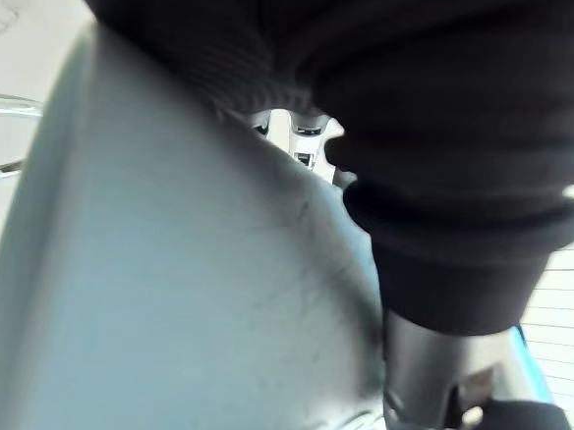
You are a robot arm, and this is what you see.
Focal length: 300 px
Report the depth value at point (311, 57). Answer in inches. 2.6 inches
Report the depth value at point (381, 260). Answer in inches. 3.1 inches
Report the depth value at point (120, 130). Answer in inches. 2.5 inches
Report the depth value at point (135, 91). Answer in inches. 2.6 inches
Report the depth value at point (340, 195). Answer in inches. 3.8 inches
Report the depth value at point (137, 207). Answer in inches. 2.3 inches
